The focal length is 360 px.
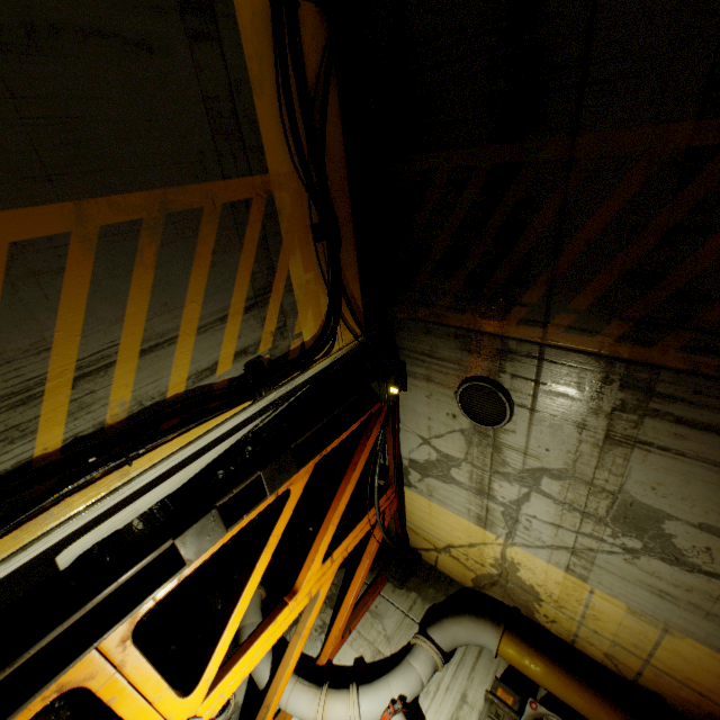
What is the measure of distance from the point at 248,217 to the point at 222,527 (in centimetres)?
320

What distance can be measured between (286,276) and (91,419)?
6.95 feet

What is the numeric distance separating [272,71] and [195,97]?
836 millimetres

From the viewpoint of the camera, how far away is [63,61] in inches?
84.7

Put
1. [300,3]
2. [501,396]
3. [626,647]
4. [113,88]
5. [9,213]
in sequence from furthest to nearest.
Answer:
[626,647] → [501,396] → [300,3] → [113,88] → [9,213]

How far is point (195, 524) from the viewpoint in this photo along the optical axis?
3611 millimetres

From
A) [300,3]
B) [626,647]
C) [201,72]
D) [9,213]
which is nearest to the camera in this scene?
[9,213]

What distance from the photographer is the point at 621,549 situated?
4.80m

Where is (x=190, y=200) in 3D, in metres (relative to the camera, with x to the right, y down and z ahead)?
(-1.36, -1.28, 2.89)

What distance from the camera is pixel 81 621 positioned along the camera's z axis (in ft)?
10.4

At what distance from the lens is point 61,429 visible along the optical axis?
2.58 m

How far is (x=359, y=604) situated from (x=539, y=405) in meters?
5.71

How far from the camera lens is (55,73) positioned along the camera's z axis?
2139 mm

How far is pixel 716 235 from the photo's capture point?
2.94 m

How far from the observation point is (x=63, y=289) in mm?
2404

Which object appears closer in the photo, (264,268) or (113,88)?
(113,88)

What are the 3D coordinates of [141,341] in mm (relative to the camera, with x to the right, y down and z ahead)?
(-1733, -147, 2852)

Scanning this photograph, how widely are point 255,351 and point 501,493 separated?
176 inches

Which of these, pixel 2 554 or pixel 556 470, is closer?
pixel 2 554

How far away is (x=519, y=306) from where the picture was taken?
13.9 feet

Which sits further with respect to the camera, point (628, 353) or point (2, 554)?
point (628, 353)

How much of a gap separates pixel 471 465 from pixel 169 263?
5.14 meters

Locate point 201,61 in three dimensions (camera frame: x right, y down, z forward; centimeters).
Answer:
(-119, -225, 271)
